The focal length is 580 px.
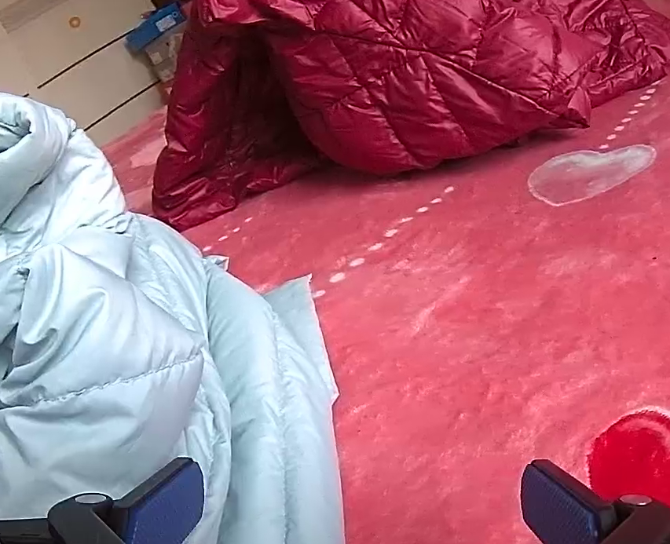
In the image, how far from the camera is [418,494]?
7.79 inches

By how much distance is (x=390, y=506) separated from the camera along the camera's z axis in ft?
0.648

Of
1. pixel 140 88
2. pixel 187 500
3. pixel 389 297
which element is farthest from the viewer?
pixel 140 88

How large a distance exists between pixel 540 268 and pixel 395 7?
0.208 meters

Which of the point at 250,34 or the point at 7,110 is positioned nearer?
the point at 7,110

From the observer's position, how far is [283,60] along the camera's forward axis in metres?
0.412

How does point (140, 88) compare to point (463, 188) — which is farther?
point (140, 88)

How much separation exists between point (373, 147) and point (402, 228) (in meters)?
0.085

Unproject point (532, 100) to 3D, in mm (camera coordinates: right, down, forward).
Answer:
(126, -115, 363)

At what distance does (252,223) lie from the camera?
48.0 cm

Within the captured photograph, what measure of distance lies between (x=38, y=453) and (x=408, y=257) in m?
0.243

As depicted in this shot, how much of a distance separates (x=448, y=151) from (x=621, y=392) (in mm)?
244

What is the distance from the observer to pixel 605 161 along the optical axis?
339 millimetres

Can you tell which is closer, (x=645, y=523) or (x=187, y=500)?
(x=645, y=523)

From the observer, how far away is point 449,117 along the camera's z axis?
0.388 m

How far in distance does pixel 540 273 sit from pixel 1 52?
261.2 centimetres

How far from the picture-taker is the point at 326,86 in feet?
1.337

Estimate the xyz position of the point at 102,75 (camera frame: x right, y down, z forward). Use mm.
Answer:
(-1071, -922, 2477)

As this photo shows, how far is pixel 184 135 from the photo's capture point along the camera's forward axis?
471 mm

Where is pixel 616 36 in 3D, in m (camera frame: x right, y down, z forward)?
(0.222, -0.200, 0.417)

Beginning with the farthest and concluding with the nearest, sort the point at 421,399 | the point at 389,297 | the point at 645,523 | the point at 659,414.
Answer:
the point at 389,297
the point at 421,399
the point at 659,414
the point at 645,523

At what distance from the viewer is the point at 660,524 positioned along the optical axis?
0.075 meters

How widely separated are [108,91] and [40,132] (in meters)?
2.605
